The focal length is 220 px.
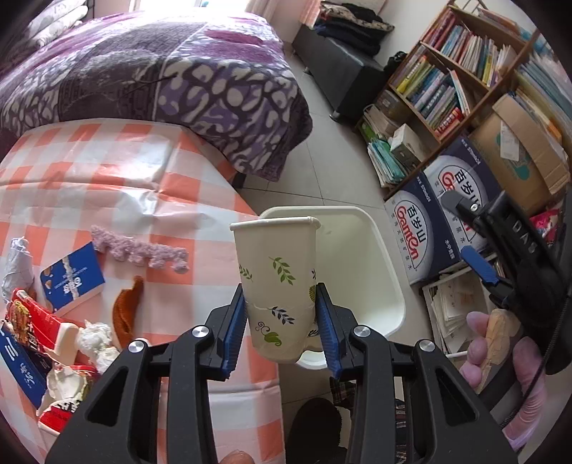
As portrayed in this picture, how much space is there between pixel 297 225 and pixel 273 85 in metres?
0.388

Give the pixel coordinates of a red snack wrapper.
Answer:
(32, 321)

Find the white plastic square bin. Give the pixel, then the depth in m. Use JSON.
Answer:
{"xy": [375, 264], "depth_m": 0.366}

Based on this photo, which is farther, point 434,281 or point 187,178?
point 434,281

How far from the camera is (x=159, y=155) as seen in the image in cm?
28.4

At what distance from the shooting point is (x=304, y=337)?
107mm

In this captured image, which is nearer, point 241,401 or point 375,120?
point 241,401

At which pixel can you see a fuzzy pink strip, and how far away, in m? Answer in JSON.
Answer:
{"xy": [139, 248], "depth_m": 0.202}

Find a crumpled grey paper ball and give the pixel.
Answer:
[16,264]

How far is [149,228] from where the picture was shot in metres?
0.223

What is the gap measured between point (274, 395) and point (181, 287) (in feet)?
0.529

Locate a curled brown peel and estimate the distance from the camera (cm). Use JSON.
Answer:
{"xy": [125, 311], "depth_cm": 16.8}

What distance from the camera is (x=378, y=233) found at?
36.4 centimetres

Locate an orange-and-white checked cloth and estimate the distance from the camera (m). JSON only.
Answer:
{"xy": [107, 171], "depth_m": 0.229}

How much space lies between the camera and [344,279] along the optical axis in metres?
0.445

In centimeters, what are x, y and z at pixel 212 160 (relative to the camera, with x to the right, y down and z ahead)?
(-14.8, -16.3, 43.3)

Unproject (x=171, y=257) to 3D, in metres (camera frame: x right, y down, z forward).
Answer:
(-0.113, 0.022, 0.203)

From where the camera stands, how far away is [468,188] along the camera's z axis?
19.46 inches

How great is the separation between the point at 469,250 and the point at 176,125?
481 mm

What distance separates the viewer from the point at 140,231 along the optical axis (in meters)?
0.218

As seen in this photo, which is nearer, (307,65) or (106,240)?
(106,240)

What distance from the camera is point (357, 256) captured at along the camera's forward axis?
0.406 meters

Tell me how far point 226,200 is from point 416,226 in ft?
2.256
